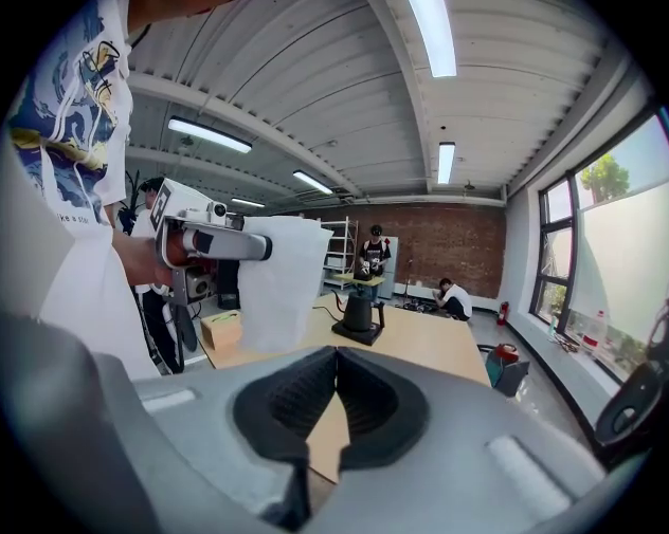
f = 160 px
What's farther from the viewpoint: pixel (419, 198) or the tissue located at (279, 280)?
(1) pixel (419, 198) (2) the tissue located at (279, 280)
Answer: (1) pixel (419, 198)
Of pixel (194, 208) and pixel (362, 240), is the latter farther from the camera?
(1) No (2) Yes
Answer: (2) Yes
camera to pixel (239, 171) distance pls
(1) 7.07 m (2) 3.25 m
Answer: (2) 3.25 m
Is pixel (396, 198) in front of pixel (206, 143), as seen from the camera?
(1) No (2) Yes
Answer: (1) No
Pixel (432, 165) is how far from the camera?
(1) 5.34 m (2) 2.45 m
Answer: (2) 2.45 m
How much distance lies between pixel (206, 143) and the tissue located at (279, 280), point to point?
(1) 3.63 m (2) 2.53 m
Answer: (1) 3.63 m
